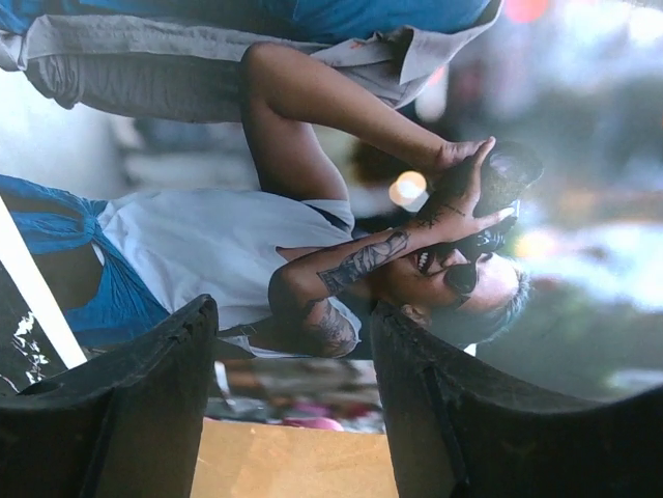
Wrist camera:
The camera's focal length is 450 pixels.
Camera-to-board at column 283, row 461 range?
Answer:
about 213 mm
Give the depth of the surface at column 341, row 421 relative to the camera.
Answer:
about 186 mm
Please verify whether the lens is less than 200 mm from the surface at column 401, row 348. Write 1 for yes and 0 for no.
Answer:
1
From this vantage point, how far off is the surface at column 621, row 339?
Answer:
about 139 mm
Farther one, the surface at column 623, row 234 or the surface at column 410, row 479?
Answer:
the surface at column 623, row 234
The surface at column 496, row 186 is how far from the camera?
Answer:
about 118 mm
